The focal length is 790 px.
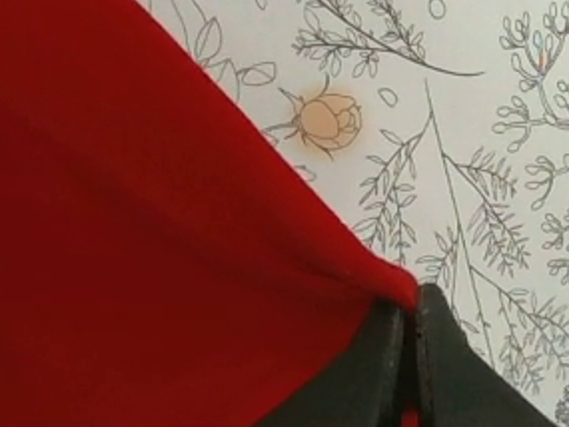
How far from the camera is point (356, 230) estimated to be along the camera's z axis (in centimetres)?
23.4

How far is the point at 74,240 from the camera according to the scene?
16.3cm

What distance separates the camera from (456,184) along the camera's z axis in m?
0.245

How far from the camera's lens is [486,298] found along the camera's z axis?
0.852 feet

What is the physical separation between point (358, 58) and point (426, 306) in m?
0.110

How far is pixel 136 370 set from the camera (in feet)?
0.564

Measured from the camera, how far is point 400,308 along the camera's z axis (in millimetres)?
128

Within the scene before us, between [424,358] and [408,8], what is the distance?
0.146 meters

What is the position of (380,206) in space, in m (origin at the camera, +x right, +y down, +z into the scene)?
(0.029, -0.002, 0.235)

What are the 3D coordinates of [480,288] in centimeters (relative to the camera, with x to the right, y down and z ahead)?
(6.6, 2.5, 25.7)

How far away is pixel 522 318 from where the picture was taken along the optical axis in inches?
10.56

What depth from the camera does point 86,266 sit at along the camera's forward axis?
165mm

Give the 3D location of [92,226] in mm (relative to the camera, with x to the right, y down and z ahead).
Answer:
(-37, 2, 162)

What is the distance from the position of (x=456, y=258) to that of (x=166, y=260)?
0.118m

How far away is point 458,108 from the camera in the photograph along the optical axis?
23.9 centimetres
